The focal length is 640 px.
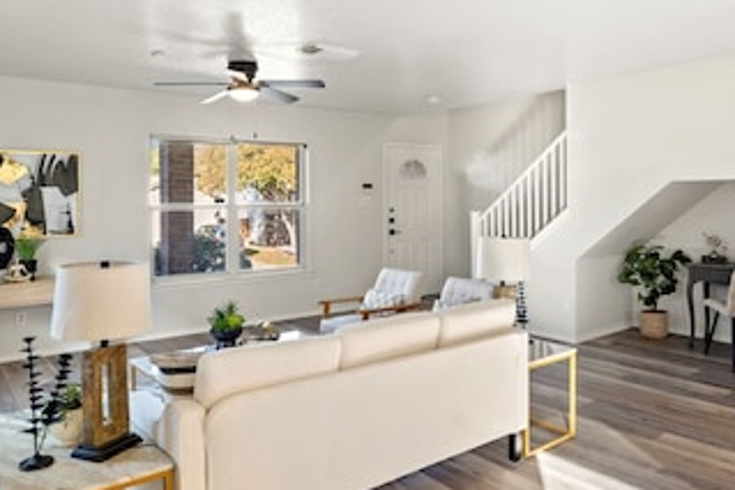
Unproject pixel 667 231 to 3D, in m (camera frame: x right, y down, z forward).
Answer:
(3.07, -0.15, 6.40)

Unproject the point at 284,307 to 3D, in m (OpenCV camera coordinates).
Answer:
(-0.91, 0.68, 7.35)

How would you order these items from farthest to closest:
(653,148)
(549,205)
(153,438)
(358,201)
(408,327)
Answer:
(358,201)
(549,205)
(653,148)
(408,327)
(153,438)

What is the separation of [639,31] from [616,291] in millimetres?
3176

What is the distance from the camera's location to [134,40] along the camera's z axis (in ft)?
14.3

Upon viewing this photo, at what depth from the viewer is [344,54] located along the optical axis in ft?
14.8

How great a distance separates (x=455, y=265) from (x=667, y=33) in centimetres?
492

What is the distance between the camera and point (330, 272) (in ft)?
25.2

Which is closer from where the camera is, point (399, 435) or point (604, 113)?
point (399, 435)

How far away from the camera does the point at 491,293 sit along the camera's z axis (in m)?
4.93

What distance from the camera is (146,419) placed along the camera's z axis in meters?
2.62

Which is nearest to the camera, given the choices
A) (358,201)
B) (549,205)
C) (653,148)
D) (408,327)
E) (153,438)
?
(153,438)

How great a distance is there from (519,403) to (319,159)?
15.2 ft

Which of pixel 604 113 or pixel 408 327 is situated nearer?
pixel 408 327

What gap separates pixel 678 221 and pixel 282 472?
5.24 metres

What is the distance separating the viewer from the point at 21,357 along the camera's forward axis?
19.1ft

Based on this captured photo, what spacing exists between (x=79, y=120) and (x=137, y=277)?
4241 millimetres

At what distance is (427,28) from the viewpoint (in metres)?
4.01

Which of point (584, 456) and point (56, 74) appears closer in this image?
point (584, 456)

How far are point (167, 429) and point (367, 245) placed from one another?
223 inches

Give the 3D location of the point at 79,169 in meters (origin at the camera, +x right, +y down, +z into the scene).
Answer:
(-2.61, -0.71, 5.98)

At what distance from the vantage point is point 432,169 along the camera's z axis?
8.50 m

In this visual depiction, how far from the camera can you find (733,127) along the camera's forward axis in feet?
15.5
